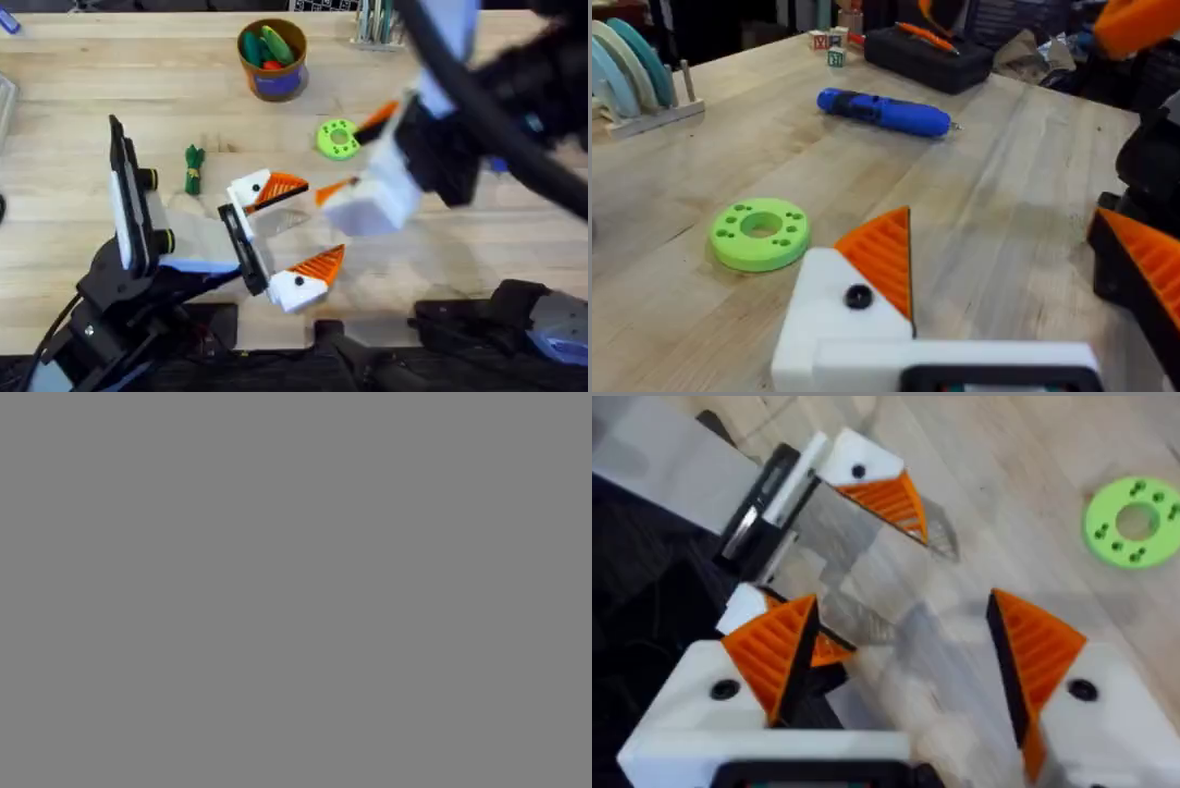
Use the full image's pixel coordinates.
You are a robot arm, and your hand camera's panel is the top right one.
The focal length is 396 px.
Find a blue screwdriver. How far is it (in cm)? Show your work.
Location: (885, 109)
Opposite edges: (816, 99), (951, 126)
Size in pixels = sqrt((951 - 816)**2 + (126 - 99)**2) = 138 px
Real size ~ 21.0 cm
Distance from the camera = focal length * real size / size in pixels = 396 * 21.0 / 138 = 60.3 cm
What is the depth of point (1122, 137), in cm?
72.6
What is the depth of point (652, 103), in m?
0.500
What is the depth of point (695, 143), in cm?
50.8
